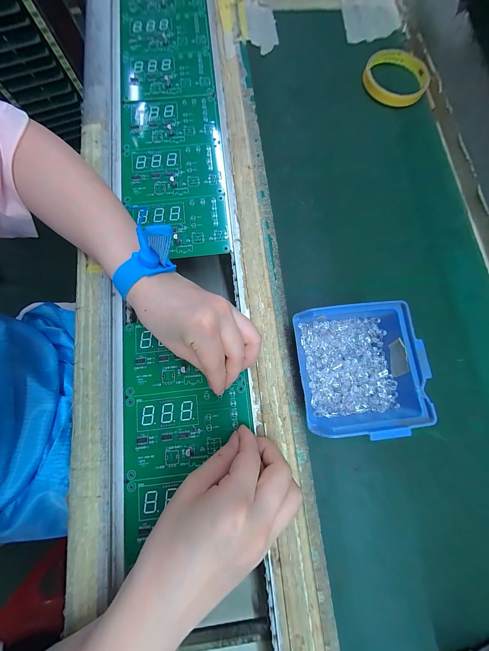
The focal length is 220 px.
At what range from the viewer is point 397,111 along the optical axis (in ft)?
0.951

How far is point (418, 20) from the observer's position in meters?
0.295

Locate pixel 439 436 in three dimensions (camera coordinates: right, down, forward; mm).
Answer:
(186, 107, 206)

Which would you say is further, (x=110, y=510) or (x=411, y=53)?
(x=411, y=53)

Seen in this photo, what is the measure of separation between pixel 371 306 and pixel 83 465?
297 mm

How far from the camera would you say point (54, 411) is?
28.2 centimetres

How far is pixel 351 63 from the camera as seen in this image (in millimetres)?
302

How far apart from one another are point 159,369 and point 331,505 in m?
0.207

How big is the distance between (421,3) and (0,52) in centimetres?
79.7

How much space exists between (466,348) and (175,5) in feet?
2.141

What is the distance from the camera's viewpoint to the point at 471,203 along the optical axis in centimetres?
25.0

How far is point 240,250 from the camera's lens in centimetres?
24.6

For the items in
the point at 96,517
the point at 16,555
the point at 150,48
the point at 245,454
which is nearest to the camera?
the point at 245,454

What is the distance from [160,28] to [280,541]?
686 mm

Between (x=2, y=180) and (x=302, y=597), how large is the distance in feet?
1.495

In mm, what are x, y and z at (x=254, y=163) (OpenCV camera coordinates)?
(12, -197, 262)

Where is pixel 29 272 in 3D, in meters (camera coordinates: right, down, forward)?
(-1.137, -0.280, 1.137)

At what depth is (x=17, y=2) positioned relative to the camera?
42.6cm

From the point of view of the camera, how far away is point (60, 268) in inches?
48.07

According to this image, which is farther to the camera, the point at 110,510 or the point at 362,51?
the point at 362,51

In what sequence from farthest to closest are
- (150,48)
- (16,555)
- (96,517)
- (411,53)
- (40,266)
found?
(40,266)
(16,555)
(150,48)
(411,53)
(96,517)

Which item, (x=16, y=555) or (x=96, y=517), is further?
(x=16, y=555)

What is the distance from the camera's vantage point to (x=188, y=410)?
21.9 centimetres
